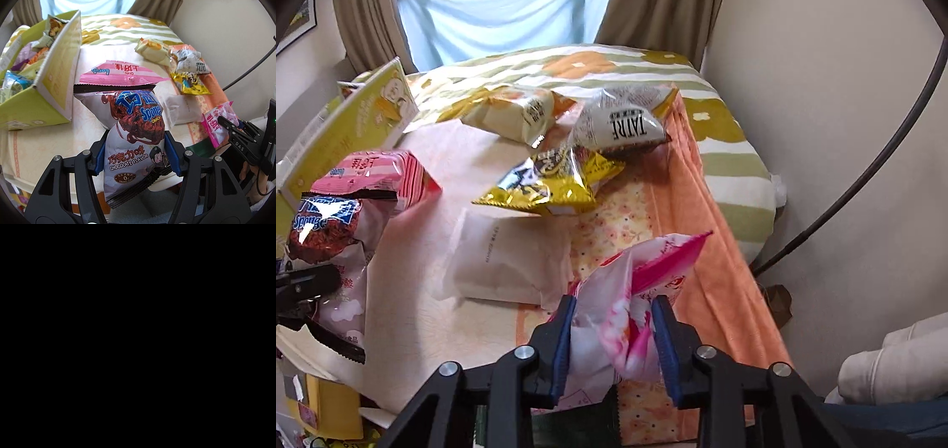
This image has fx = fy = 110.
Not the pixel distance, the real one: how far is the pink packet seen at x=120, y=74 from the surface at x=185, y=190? ~127 millimetres
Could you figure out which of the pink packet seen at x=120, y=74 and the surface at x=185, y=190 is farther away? The pink packet seen at x=120, y=74 is further away.
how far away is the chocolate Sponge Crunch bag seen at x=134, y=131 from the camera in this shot It's about 88 millimetres away.
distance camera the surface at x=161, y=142 97 millimetres or so.
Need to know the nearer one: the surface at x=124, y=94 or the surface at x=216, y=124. I'd say the surface at x=124, y=94.
